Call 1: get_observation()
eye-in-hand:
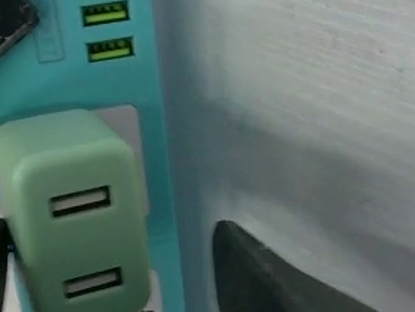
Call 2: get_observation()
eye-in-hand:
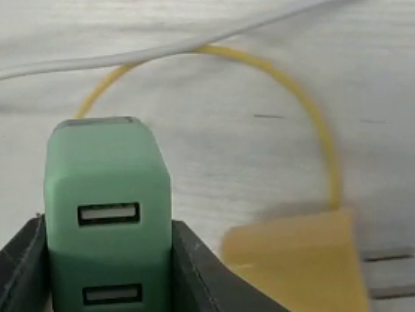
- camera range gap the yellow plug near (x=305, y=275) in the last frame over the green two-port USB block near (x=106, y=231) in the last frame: 6.6 cm
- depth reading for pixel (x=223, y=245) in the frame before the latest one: 14.0 cm
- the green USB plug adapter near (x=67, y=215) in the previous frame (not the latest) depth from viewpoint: 11.8 cm
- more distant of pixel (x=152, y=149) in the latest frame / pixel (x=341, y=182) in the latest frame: pixel (x=341, y=182) in the latest frame
